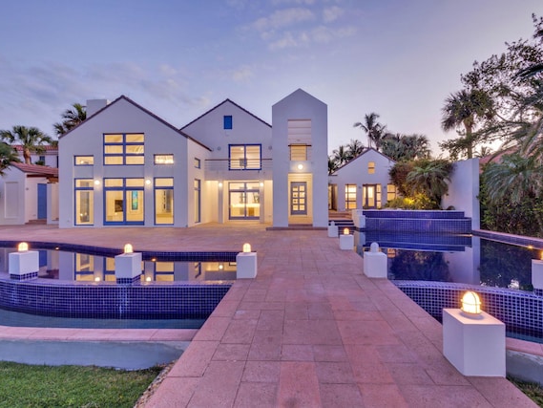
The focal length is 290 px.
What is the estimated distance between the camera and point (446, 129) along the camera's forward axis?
2018cm

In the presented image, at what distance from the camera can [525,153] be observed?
8.58 metres

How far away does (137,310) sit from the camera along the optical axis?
190 inches

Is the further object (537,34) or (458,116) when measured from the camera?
(458,116)

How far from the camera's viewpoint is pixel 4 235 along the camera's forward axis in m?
11.6

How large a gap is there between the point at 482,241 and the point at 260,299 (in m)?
11.2

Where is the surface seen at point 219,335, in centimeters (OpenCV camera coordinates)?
(-53, 134, 291)

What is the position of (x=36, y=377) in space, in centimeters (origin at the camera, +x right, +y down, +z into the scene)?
(-230, 170, 276)

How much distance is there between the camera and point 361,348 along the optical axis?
2680 millimetres

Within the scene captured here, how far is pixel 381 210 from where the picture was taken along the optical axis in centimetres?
1467

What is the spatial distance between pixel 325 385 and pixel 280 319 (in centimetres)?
130

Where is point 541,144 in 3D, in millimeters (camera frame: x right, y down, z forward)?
(8309, -1823, 9033)

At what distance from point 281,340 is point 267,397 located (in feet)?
2.87

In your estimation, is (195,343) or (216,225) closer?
(195,343)

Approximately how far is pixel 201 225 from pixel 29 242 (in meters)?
7.11

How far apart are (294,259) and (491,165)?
33.9 feet

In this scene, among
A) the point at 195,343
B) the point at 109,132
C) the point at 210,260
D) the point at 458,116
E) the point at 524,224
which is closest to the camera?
the point at 195,343

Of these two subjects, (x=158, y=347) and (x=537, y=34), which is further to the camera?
(x=537, y=34)

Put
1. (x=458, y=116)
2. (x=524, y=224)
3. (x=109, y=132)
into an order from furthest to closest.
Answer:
(x=458, y=116)
(x=109, y=132)
(x=524, y=224)

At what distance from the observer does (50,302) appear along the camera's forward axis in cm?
488

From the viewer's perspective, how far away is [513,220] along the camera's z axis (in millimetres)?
11419

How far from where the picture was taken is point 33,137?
23528 millimetres

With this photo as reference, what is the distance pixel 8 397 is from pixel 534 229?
1462cm
